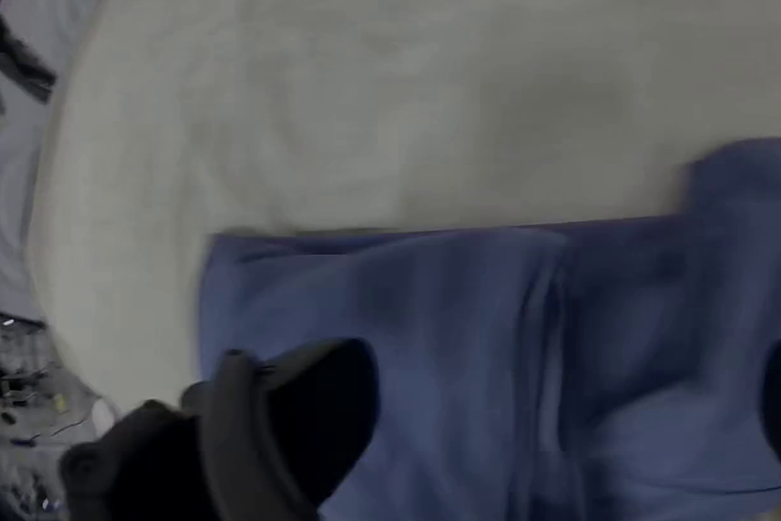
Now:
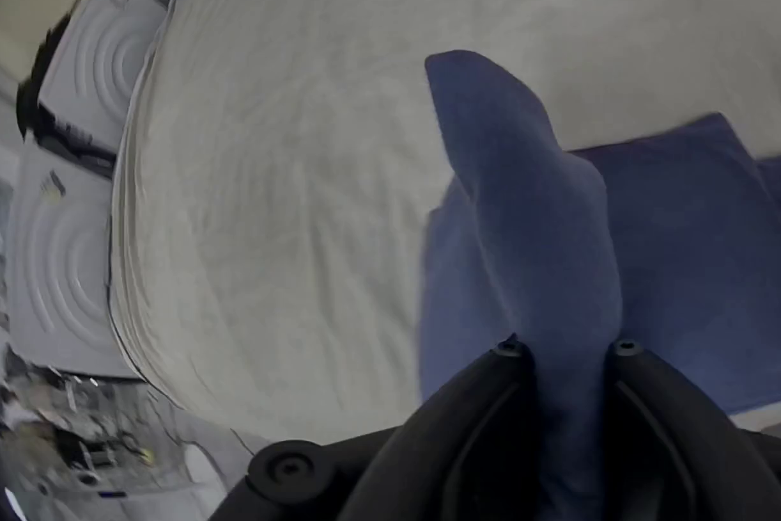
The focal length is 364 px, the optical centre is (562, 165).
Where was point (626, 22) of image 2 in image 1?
[607, 0]
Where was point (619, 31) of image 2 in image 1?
[596, 9]
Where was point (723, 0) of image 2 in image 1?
out of view
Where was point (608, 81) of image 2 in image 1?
[568, 74]
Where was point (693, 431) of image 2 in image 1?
on the gripper
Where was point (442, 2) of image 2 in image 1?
out of view
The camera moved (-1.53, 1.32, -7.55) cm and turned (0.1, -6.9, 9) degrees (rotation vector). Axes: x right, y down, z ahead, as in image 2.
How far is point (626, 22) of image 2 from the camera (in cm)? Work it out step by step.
Same point in image 1: (607, 0)
Lens distortion: too large to triangulate
Depth by eye: about 25.6 cm
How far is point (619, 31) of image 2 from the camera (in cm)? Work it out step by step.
Same point in image 1: (596, 9)
Lens distortion: too large to triangulate
Depth by eye: about 25.5 cm
